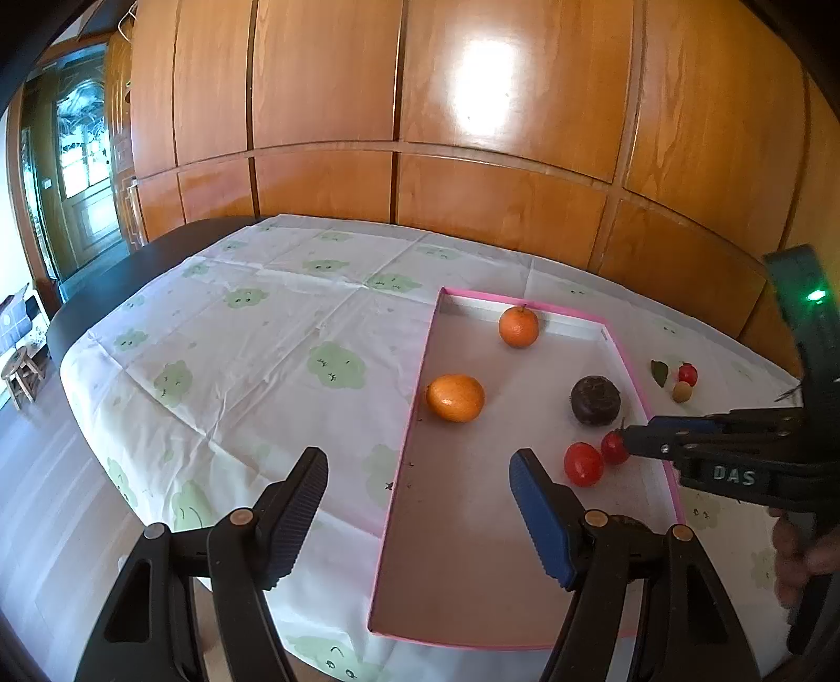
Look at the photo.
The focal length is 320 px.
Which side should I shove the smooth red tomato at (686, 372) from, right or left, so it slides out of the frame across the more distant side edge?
right
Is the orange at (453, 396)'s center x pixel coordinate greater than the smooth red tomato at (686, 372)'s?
no
